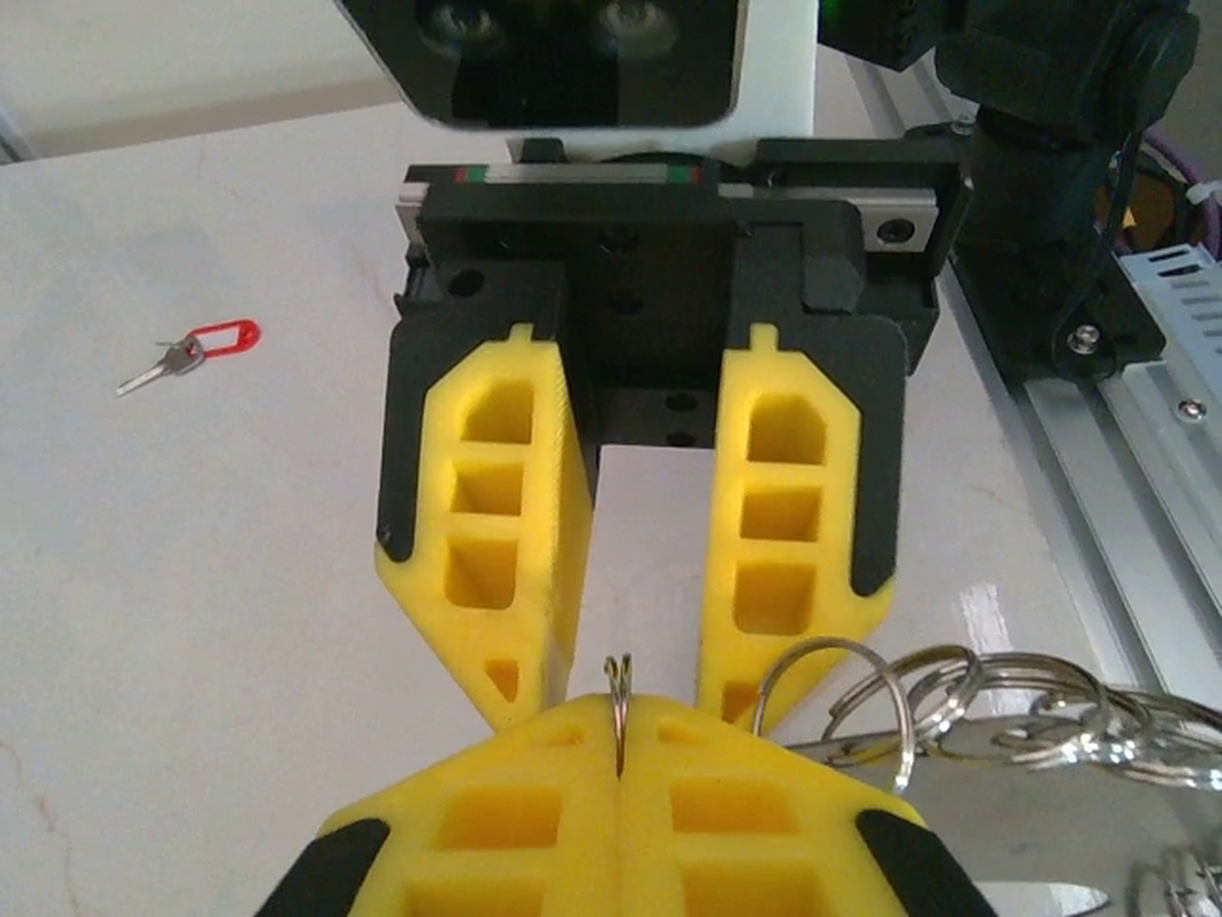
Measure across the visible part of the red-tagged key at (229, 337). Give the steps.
Real size ≈ 3.6 cm
Edges: (202, 344), (260, 331)
Size in pixels = √((260 − 202)² + (344 − 331)²) = 59 px
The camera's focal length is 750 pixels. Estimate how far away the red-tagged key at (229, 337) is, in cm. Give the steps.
Depth = focal length × real size ÷ size in pixels = 750 × 3.6 ÷ 59 = 45.8 cm
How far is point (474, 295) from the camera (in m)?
0.121
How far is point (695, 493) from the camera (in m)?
0.330
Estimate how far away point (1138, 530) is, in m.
0.292
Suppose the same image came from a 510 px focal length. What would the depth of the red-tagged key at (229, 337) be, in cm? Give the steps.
Depth = focal length × real size ÷ size in pixels = 510 × 3.6 ÷ 59 = 31.1 cm
